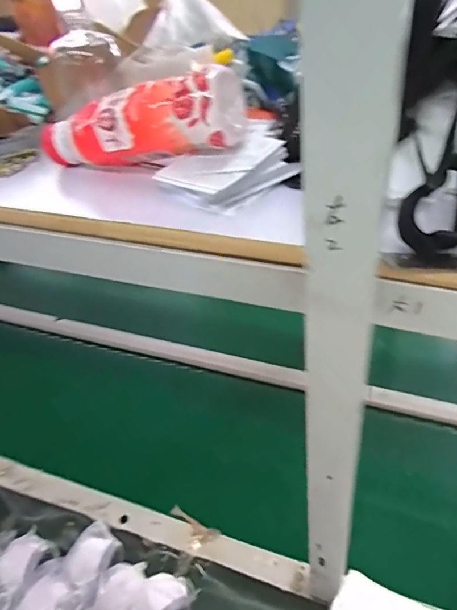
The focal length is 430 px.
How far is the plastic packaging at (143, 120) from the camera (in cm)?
39.1
